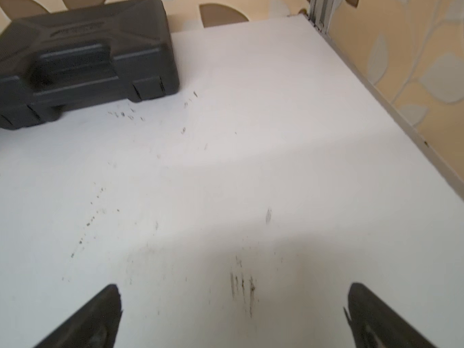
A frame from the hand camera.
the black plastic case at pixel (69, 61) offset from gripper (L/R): Left: 21 cm
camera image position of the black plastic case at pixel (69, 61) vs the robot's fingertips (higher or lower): Higher
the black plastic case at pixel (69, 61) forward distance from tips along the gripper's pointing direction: 26 cm
